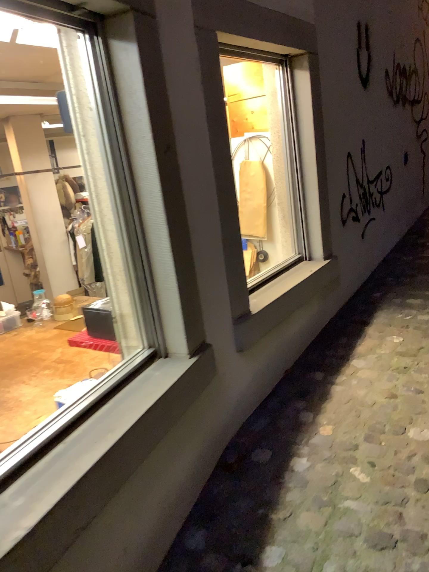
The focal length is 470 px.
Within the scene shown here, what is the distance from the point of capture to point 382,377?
2281 millimetres

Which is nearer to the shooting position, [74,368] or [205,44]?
[205,44]

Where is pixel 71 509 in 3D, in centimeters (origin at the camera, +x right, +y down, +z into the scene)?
(-33, 54, 112)

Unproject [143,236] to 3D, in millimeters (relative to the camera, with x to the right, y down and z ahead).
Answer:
(-248, -151, 1672)

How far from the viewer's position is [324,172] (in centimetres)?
284

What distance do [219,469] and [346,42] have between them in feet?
9.15

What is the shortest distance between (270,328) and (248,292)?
213mm

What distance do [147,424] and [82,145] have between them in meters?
0.99

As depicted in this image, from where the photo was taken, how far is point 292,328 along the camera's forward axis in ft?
8.30

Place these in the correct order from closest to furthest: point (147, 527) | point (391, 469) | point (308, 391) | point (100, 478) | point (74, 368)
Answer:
point (100, 478)
point (147, 527)
point (391, 469)
point (308, 391)
point (74, 368)

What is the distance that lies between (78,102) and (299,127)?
146 cm

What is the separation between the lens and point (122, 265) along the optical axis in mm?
1816

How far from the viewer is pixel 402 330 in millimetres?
2631

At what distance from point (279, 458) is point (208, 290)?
73 cm

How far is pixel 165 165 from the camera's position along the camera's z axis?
1636 millimetres

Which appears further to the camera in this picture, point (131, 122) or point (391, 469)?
point (391, 469)

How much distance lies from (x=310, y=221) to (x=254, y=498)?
1.66 metres

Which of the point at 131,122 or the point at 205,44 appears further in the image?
the point at 205,44

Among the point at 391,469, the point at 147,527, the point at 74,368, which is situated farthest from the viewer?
the point at 74,368

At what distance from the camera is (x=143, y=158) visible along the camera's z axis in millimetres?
1566

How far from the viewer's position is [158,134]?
5.22 feet

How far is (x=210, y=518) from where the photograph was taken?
1.66 meters

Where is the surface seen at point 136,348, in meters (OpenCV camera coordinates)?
(-0.30, 0.27, 1.85)
